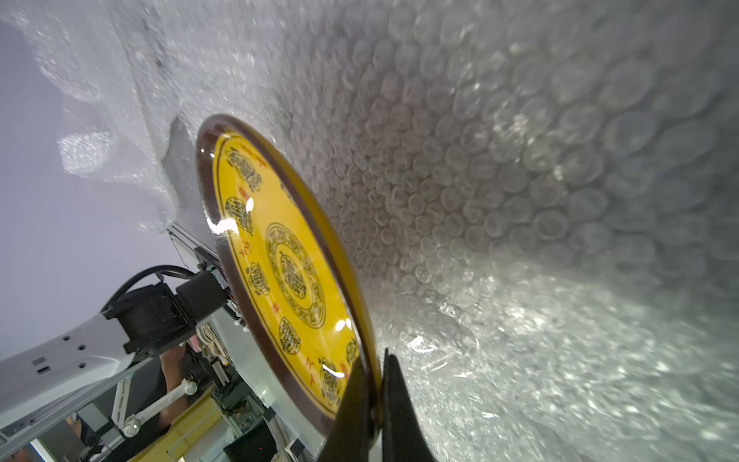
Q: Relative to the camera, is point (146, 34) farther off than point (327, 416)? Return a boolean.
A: True
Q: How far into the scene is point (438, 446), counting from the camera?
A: About 0.214 m.
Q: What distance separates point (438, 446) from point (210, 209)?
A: About 0.244 m.
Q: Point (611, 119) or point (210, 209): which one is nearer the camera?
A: Point (611, 119).
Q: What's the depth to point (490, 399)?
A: About 0.150 m.
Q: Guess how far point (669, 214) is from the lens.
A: About 0.073 m.
